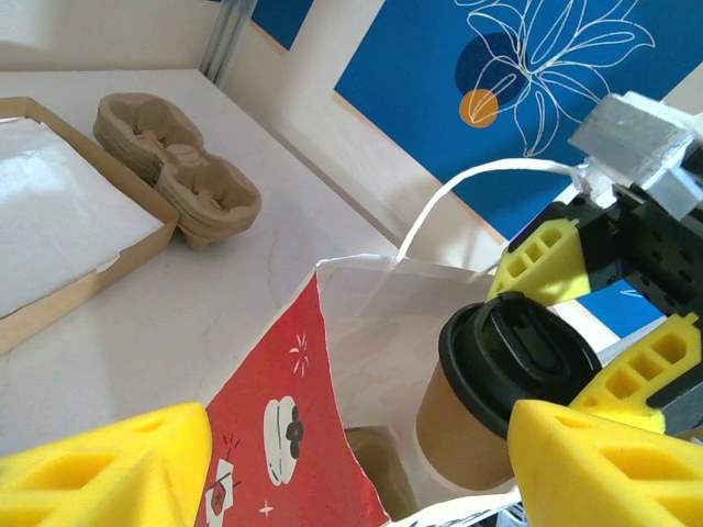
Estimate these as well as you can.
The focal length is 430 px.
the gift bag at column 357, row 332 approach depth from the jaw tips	17.4 cm
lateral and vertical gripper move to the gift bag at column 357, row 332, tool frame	right: 0.1 cm, down: 9.7 cm
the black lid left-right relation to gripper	right
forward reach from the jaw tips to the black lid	10.2 cm
